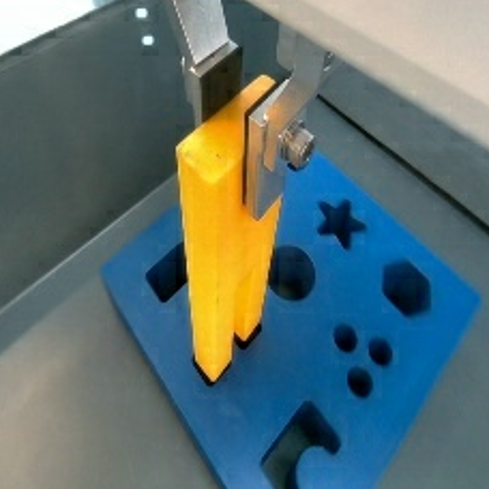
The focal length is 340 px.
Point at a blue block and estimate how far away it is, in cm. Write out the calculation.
Position in the image: (361, 322)
Endpoints: (180, 412), (435, 259)
Span in the image = sqrt((435 - 180)^2 + (412 - 259)^2) = 297 px
Actual span: about 23.6 cm
Depth = focal length * actual span / span in the image = 340 * 23.6 / 297 = 27.0 cm
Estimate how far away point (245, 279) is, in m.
0.197
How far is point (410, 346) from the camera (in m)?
0.254
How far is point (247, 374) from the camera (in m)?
0.245
